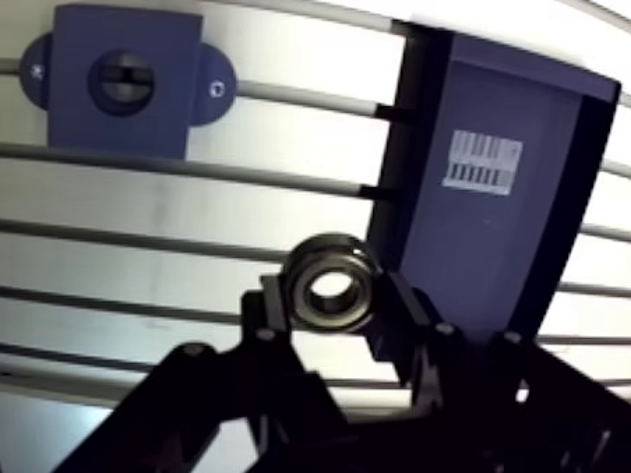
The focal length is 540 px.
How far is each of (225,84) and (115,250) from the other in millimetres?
124

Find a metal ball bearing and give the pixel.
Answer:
[330, 281]

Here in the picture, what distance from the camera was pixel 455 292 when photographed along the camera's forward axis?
0.36 m

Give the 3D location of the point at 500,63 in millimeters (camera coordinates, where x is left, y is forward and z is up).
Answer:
(-103, 270, 93)

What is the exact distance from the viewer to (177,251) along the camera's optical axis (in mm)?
322

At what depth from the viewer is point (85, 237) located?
1.013 feet

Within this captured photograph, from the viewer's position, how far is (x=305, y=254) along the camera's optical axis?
17.2 cm

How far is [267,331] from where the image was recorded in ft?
0.45

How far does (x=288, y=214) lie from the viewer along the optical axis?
1.055ft

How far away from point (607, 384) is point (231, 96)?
0.44 m

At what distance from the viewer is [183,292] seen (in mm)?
333

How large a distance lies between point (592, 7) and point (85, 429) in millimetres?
469

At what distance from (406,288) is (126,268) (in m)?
0.21

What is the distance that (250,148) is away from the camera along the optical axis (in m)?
0.30

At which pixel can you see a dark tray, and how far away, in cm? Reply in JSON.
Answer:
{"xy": [487, 261], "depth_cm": 35.6}

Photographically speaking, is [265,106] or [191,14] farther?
[265,106]

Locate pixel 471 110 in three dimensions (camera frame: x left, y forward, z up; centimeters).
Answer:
(-9.4, 30.4, 7.4)

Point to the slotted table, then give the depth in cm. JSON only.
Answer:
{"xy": [138, 261], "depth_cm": 31.9}

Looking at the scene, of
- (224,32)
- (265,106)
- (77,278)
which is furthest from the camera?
(77,278)

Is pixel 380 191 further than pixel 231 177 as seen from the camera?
Yes

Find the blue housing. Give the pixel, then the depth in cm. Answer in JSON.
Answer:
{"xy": [124, 78], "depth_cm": 26.0}
